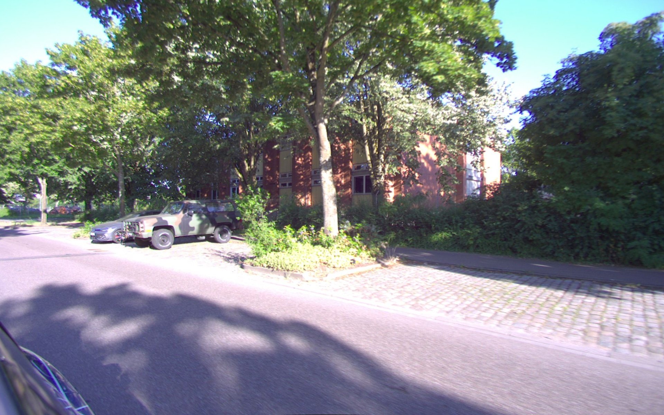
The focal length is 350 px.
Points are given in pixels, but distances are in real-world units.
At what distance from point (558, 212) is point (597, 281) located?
3.17 meters

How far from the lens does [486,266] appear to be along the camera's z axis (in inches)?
371

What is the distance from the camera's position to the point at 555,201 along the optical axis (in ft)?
33.2

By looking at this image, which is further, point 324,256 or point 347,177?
point 347,177

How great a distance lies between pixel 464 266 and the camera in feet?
31.0

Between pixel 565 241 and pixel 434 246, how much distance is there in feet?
12.9

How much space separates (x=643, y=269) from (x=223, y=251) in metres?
12.6

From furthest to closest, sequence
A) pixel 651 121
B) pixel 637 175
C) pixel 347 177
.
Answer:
pixel 347 177, pixel 637 175, pixel 651 121

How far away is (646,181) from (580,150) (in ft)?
5.40

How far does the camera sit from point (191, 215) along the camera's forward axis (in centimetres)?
1433

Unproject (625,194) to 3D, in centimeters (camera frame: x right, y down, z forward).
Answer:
(797, -30, 921)

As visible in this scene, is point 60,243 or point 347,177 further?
point 347,177

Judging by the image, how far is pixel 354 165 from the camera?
89.7 feet

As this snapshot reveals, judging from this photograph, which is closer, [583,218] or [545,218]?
[583,218]

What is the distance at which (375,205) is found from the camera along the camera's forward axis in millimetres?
15471

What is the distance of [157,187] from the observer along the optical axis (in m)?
35.1

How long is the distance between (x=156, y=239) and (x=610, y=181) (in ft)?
49.1

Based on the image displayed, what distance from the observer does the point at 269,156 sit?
3444 centimetres

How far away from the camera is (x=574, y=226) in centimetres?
989

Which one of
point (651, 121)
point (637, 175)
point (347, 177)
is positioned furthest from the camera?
point (347, 177)

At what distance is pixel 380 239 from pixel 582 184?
19.5ft

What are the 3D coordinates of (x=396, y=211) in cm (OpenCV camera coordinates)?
(280, 20, 1390)

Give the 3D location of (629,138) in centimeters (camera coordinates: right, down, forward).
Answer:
(771, -168, 877)
